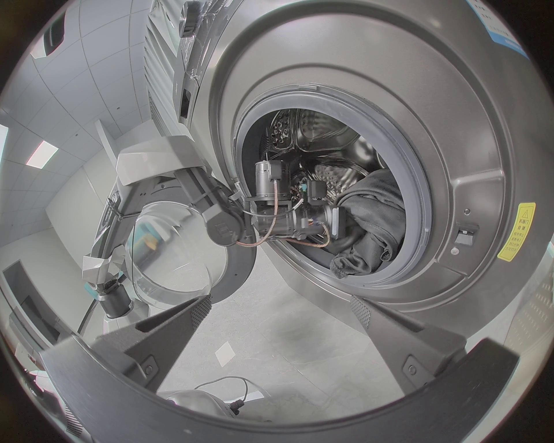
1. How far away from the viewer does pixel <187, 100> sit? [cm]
22.9cm or so.
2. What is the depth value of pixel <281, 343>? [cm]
Depth: 46.7cm.
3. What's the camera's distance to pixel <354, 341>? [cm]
It's 36.7cm away.
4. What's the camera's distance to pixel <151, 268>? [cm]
The depth is 35.0cm.
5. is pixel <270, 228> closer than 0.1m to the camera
no
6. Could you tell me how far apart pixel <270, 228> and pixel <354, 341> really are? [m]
Looks like 0.479m.
